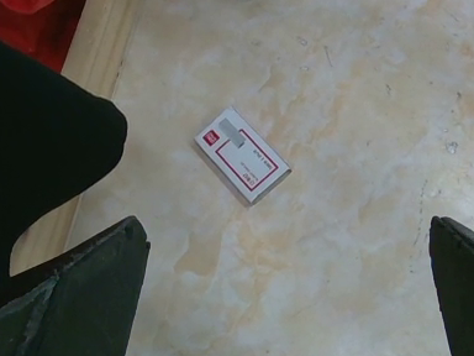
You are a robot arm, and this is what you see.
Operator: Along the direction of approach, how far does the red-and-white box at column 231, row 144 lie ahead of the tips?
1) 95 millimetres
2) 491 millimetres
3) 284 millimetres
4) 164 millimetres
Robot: 4
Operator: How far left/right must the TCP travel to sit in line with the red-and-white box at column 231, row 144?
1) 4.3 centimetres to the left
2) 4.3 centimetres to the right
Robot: 1
